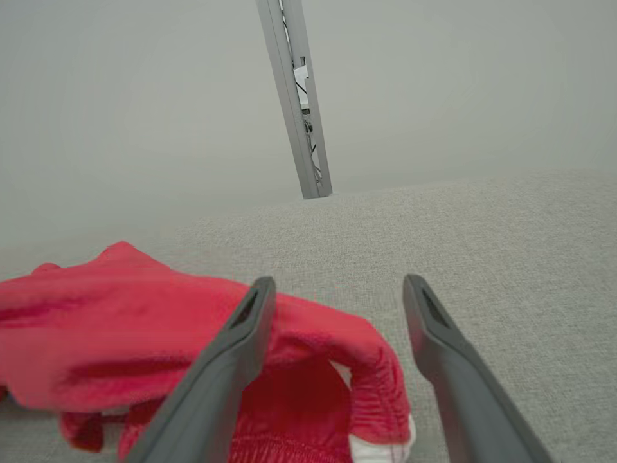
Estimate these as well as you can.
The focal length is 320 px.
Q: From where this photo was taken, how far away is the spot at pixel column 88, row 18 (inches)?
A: 22.7 inches
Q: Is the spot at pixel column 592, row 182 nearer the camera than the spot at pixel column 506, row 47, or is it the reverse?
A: The spot at pixel column 592, row 182
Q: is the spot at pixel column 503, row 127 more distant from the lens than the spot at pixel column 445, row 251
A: Yep
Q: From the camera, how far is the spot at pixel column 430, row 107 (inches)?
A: 23.3 inches
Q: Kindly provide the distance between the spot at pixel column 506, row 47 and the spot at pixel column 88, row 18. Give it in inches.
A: 28.1 inches
